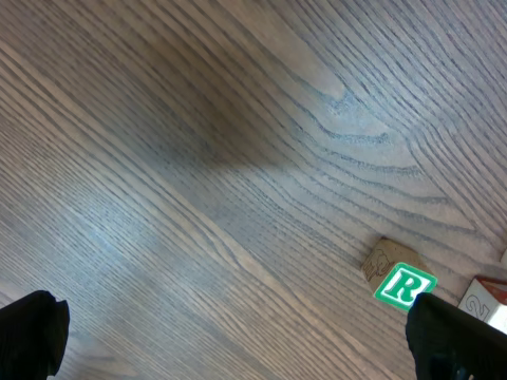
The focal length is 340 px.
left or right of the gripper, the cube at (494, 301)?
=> right
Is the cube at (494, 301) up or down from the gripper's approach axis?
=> down
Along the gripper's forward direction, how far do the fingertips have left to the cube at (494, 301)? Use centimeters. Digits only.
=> 9.7
